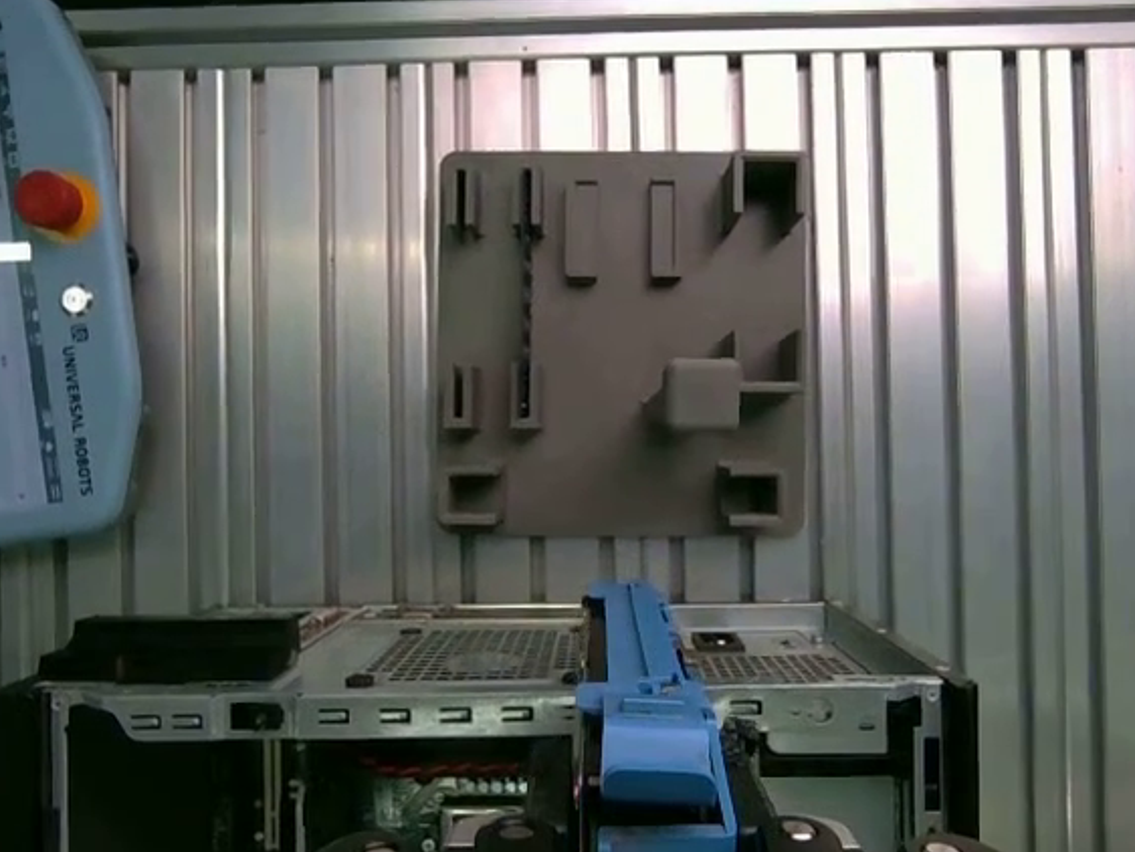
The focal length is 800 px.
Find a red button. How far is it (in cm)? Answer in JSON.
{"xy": [47, 200], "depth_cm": 39.9}
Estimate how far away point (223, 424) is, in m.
0.455
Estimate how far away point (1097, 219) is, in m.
0.454
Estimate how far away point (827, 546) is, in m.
0.454
